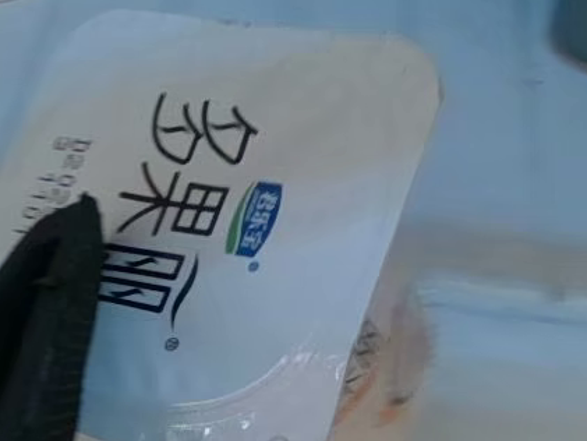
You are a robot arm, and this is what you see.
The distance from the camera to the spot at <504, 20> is 0.226m.
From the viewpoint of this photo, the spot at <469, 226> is 0.192m away.
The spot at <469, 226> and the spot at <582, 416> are 0.046m apart.
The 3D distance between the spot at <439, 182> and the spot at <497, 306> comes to 0.032m.
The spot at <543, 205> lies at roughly 0.195m from the camera.
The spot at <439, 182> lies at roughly 0.199m from the camera.
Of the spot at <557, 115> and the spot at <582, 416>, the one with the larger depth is the spot at <557, 115>.
